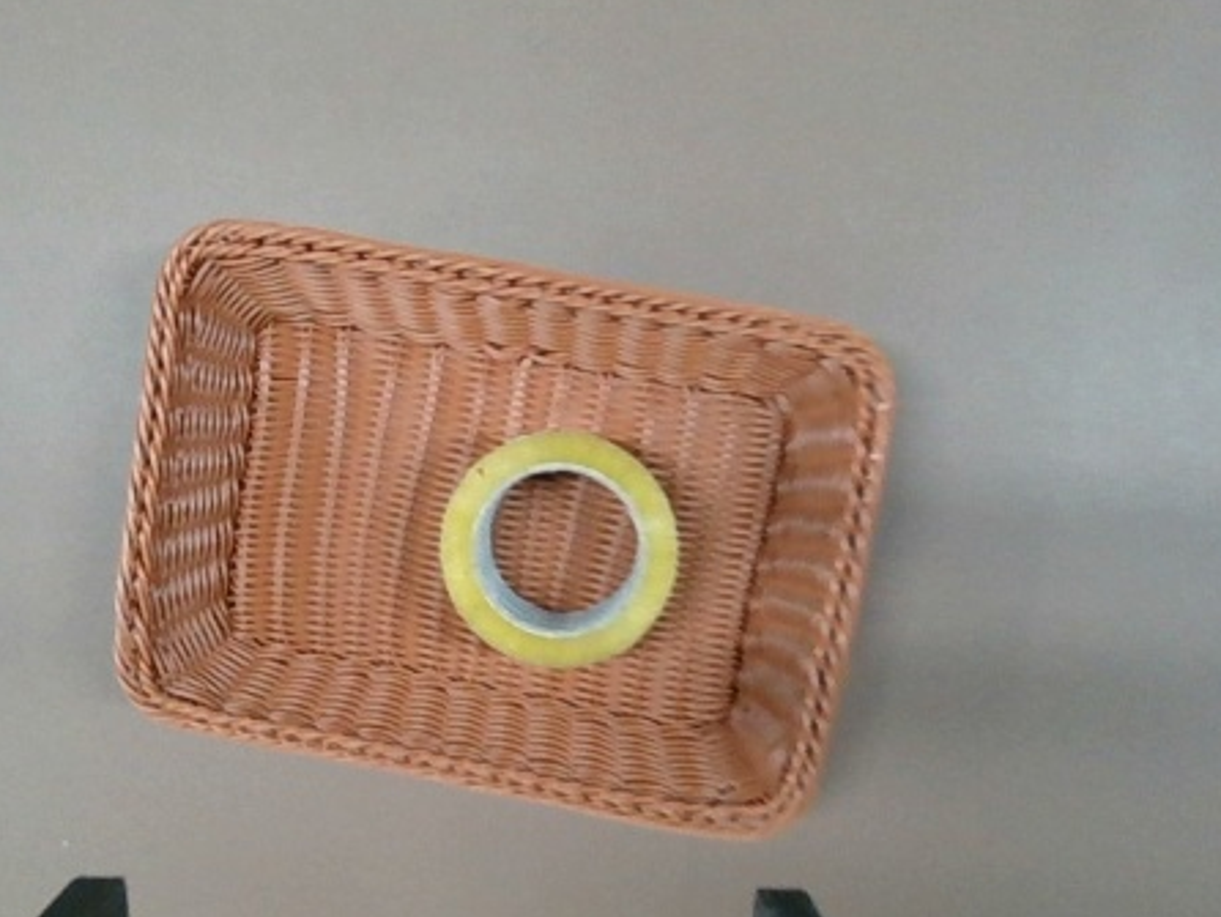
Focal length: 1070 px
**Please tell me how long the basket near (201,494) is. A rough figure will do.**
About 35 cm, I think.

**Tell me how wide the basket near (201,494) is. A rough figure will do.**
Approximately 24 cm.

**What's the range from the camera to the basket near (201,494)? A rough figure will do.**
It's about 54 cm away.

